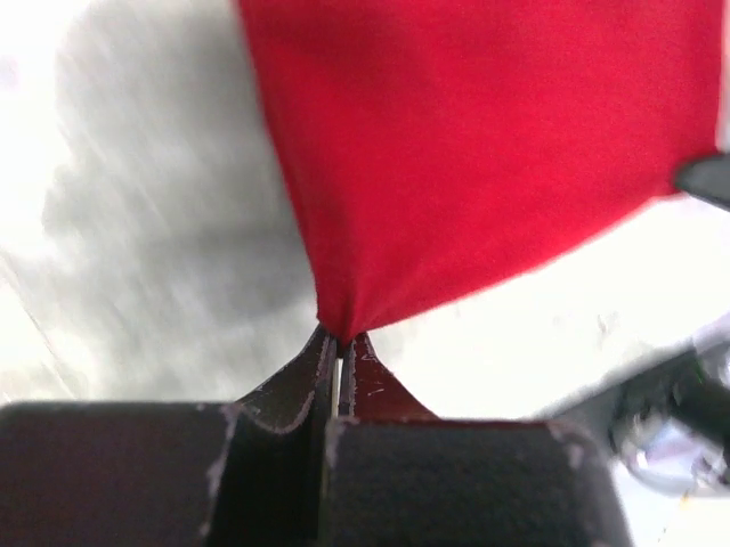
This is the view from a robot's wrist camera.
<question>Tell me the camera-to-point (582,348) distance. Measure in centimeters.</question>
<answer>Roughly 32.4 centimeters.</answer>
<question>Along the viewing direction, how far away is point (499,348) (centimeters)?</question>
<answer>Close to 26.8 centimeters.</answer>
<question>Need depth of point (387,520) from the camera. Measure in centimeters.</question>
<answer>Roughly 2.9 centimeters from the viewpoint.</answer>
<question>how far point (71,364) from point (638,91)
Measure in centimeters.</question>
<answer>Roughly 26.3 centimeters.</answer>
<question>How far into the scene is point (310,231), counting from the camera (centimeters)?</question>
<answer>16.4 centimeters.</answer>
